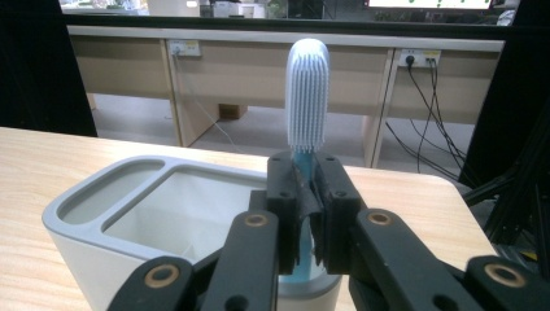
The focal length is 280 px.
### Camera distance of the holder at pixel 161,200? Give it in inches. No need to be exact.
7

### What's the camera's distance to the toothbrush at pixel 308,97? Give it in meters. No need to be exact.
0.09

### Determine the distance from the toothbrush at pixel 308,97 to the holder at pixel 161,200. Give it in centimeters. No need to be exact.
12

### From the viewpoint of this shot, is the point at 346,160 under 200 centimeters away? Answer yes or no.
yes

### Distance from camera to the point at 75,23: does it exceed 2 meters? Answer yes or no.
no

